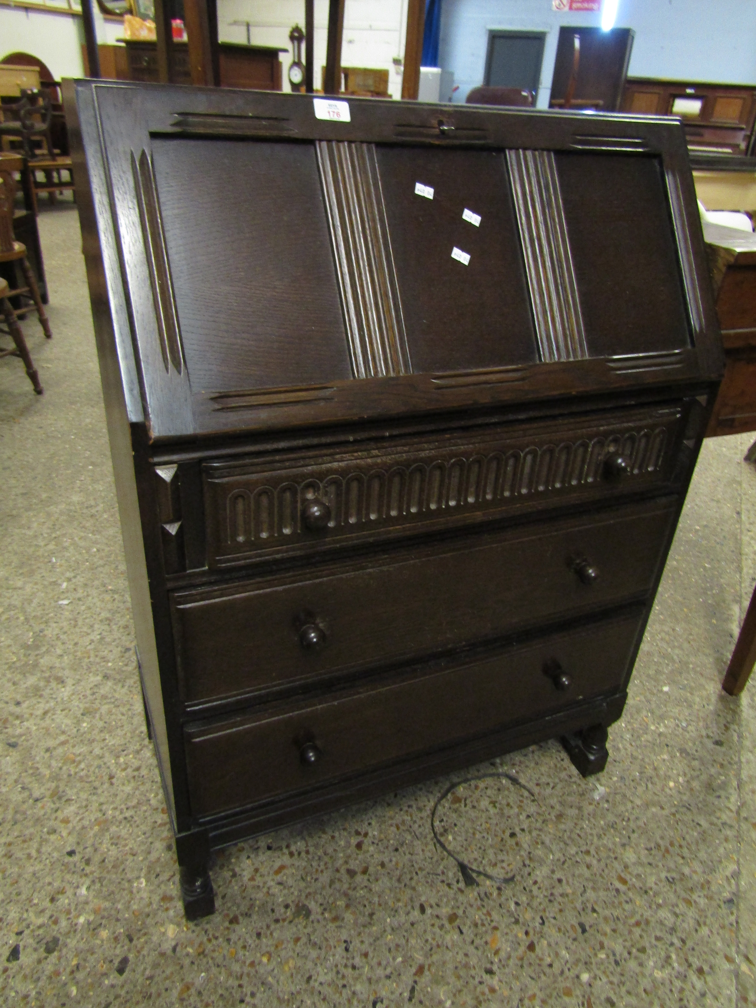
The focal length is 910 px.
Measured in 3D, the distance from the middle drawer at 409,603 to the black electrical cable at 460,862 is 47.8 centimetres.
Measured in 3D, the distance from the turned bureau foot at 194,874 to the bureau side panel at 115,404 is 64.6 centimetres.
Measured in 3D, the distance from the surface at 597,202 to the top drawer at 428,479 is 42.5 centimetres.
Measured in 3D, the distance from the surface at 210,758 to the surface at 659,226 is 90.1 centimetres.
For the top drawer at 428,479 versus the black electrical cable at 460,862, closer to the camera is the top drawer.
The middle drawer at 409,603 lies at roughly 117.6 centimetres from the camera.
